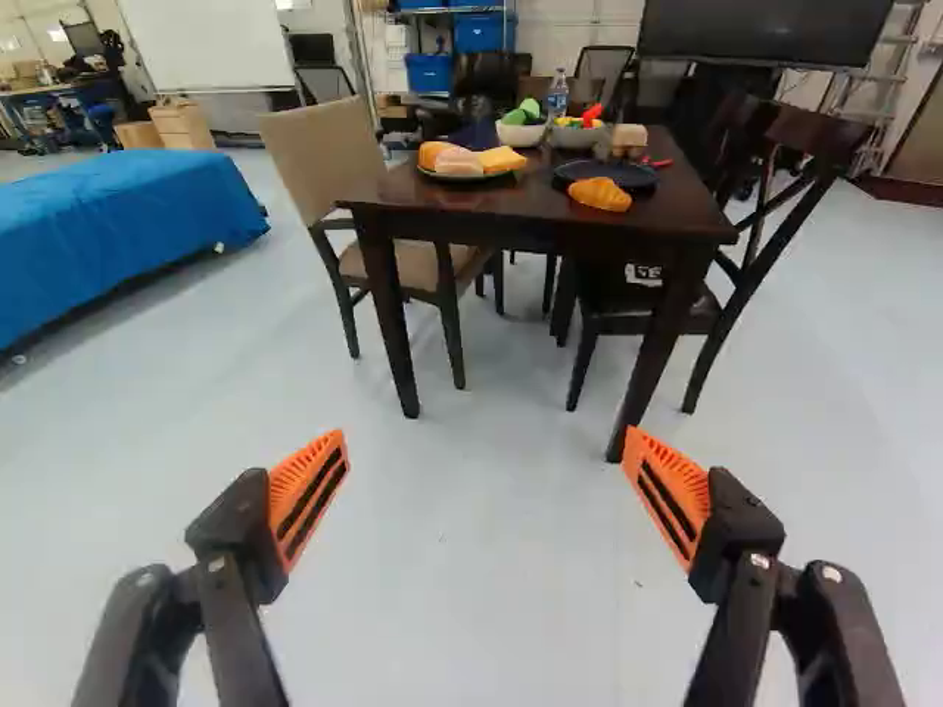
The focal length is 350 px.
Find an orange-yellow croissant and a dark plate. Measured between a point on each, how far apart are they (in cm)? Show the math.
Orange-yellow croissant: pixel (600, 193), depth ≈ 64.4 cm
Dark plate: pixel (626, 176), depth ≈ 78.0 cm
Offset in the image plane ≈ 15.0 cm
Depth offset = 78.0 − 64.4 = 13.6 cm
Straight-line distance = √(offset in the image plane² + depth offset²) = √(15.0² + 13.6²) = 20.2 cm
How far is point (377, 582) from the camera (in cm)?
78.7
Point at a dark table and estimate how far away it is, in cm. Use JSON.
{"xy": [509, 221], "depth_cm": 65.8}
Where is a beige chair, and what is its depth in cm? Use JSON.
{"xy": [327, 164], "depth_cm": 99.7}
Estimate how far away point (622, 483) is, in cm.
95.7
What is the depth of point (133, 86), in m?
4.269
